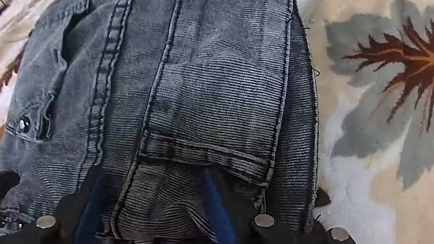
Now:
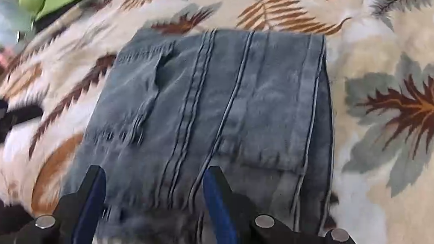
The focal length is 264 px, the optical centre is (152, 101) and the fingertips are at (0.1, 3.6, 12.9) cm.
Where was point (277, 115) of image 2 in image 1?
[231, 80]
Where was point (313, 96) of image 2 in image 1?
[284, 48]
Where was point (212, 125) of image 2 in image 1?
[137, 104]
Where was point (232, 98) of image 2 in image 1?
[162, 61]
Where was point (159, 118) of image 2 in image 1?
[68, 99]
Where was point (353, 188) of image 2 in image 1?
[350, 179]
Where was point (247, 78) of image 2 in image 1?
[183, 31]
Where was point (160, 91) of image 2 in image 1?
[70, 61]
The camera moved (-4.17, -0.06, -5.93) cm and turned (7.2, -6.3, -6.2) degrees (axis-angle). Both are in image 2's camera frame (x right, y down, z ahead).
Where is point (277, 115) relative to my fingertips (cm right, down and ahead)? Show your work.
Same point in image 1: (231, 80)
Lens distortion: too large to triangulate
Estimated depth ≈ 18.2 cm
Right of the camera ≈ 9.4 cm
Down from the camera ≈ 1.0 cm
Offset = (right, down, depth) - fingertips = (9.4, 1.0, 18.2) - (0.1, 3.6, 12.9) = (9.3, -2.6, 5.3) cm
Between the fingers? no
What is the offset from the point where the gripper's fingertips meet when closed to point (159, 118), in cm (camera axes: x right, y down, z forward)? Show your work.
Same point in image 1: (68, 99)
Lens distortion: small
Corrected for the turn = (68, 99) rotated by (-7.2, 6.3, 6.2) degrees = (98, 125)
Shift in x = 98 - 159 = -61 px
Pixels from centre = 98 - 152 = -54 px
Depth = (focal length · move right - pixels from centre · move ahead) / shift = (264 · (-4.17) - (-54) · (-5.93)) / (-61) = (-1100.88 - 320.22) / (-61) = -1421.1 / (-61) = 23.3 cm
Right of the camera = (x - centre x) · depth / focal length = (159 - 152) · 23.3 / 264 = 0.6 cm
Down from the camera = (y - centre y) · depth / focal length = (118 - 101) · 23.3 / 264 = 1.5 cm
Offset = (right, down, depth) - fingertips = (0.6, 1.5, 23.3) - (0.1, 3.6, 12.9) = (0.5, -2.1, 10.4) cm
Between the fingers? no
